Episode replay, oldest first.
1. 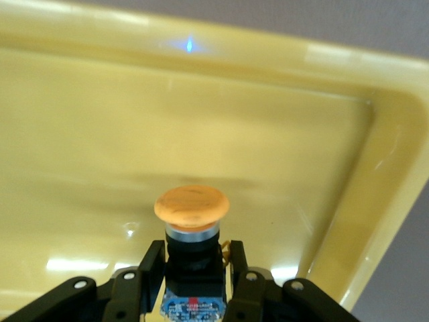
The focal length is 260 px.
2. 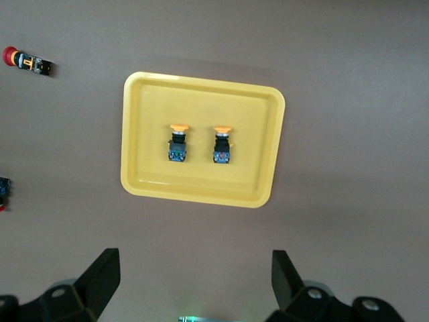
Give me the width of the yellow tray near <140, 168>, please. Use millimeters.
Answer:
335 mm
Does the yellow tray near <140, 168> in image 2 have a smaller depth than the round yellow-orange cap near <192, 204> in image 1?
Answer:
nope
